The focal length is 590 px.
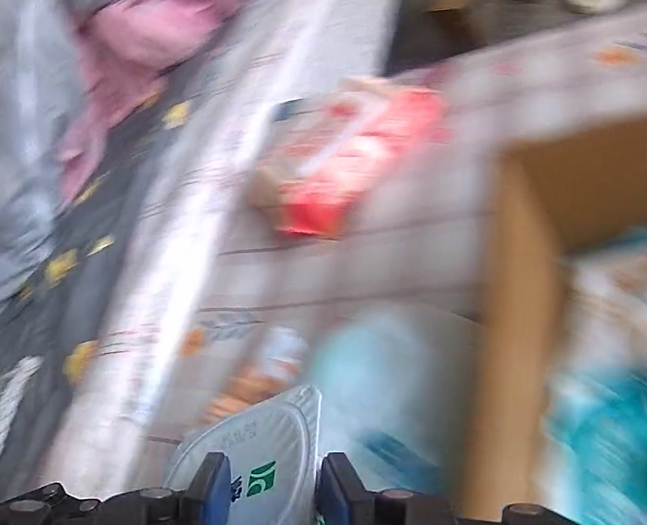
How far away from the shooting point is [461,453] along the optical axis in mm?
275

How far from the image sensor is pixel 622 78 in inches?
21.16

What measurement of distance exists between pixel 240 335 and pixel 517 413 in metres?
0.38

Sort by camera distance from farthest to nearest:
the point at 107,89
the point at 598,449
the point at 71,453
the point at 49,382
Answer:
1. the point at 107,89
2. the point at 49,382
3. the point at 71,453
4. the point at 598,449

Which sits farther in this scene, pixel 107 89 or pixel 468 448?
pixel 107 89

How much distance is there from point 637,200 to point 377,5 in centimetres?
105.0

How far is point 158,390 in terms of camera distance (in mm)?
607

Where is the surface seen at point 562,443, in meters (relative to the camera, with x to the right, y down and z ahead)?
(0.130, 0.093, 0.287)

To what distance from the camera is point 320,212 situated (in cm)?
60.3

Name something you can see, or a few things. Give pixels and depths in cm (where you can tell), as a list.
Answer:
- light blue packet [387,354]: 33.5 cm
- box wall [521,291]: 31.1 cm
- lid [262,457]

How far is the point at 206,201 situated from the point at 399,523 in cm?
68.2

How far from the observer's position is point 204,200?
0.74 meters

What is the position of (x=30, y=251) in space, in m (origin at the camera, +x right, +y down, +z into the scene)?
(-0.581, -0.035, 1.077)

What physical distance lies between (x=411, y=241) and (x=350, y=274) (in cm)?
6.7

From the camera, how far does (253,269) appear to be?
65.8 centimetres

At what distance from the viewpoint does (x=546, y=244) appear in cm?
36.6

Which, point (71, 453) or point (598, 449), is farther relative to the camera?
point (71, 453)

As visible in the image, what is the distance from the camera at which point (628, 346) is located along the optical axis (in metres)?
0.30
